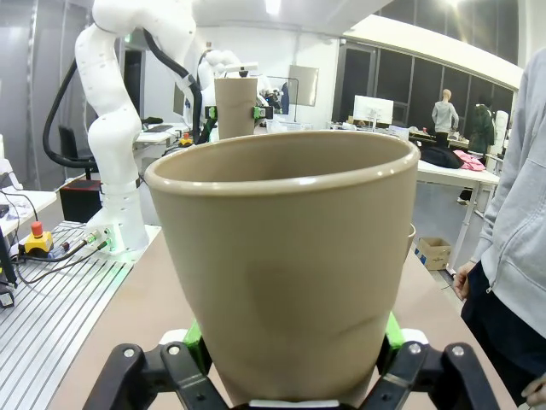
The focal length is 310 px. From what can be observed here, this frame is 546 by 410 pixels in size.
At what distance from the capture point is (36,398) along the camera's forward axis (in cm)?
34.5

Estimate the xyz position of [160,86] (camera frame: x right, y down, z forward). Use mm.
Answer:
(-2386, -2738, 5849)

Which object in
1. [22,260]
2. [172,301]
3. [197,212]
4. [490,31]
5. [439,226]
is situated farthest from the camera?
[490,31]

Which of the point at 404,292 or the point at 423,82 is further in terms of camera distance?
the point at 423,82

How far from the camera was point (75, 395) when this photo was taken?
0.266m

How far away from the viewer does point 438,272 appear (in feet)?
7.260

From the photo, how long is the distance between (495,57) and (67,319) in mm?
7533

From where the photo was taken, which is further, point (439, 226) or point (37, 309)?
point (439, 226)

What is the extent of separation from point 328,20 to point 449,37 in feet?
8.312

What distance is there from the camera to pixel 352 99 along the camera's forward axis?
614.8cm

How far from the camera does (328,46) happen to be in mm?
5706

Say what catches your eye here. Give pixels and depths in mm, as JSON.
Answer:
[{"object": "cup", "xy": [286, 256], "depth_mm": 62}]

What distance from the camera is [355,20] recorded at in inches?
183.97

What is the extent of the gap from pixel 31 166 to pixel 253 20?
480.0 centimetres

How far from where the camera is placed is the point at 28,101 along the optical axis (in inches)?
110.72

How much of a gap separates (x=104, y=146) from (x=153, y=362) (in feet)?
2.463

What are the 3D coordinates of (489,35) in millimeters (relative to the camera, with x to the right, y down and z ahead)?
(4475, -3729, 4424)

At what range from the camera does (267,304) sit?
0.068 metres
